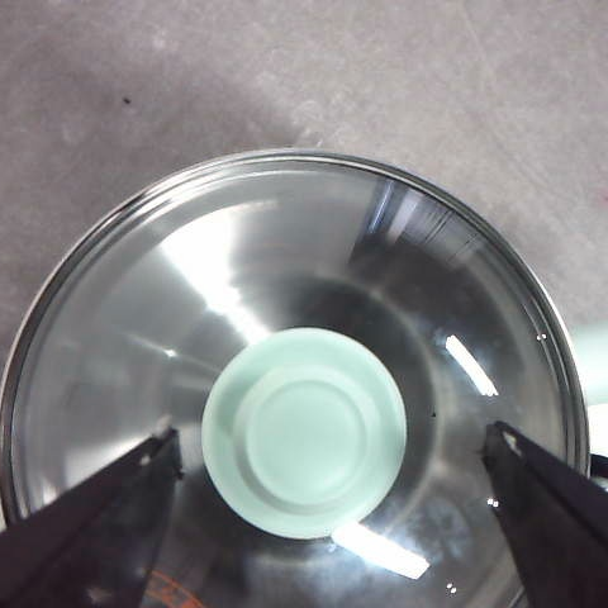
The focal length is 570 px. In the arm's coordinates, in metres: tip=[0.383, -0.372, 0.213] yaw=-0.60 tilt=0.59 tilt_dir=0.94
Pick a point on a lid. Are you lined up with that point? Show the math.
Lid: at (300, 432)
Spot straight below the gripper: (338, 442)
Offset right in the picture ~ -0.008 m
Offset up in the picture ~ 0.002 m
Picture right, in the arm's axes = (cos(yaw), sin(yaw)) = (cos(-0.60), sin(-0.60)) = (0.825, -0.565)
Picture up, in the arm's axes = (-sin(yaw), cos(yaw)) = (0.565, 0.825)
Move = offset right * picture right + offset up * picture up = -0.008 * (0.825, -0.565) + 0.002 * (0.565, 0.825) = (-0.005, 0.006) m
New position = tip + move = (0.383, -0.372) + (-0.005, 0.006) = (0.378, -0.366) m
Distance to move = sqrt((-0.005)**2 + 0.006**2) = 0.008 m
Lined up (within 0.02 m)? 0.008 < 0.02, so yes
